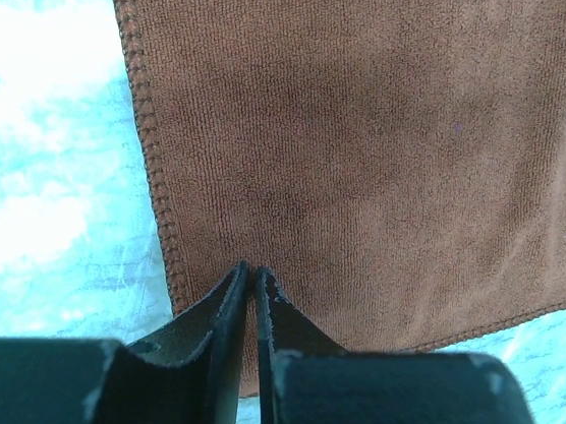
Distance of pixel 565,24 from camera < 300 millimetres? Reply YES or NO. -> YES
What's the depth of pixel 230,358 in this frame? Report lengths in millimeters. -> 99
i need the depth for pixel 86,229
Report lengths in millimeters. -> 130
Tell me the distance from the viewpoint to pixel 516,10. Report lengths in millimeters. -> 153
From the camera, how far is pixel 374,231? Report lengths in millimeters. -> 162
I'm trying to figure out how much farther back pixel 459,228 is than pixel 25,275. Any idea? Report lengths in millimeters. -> 45
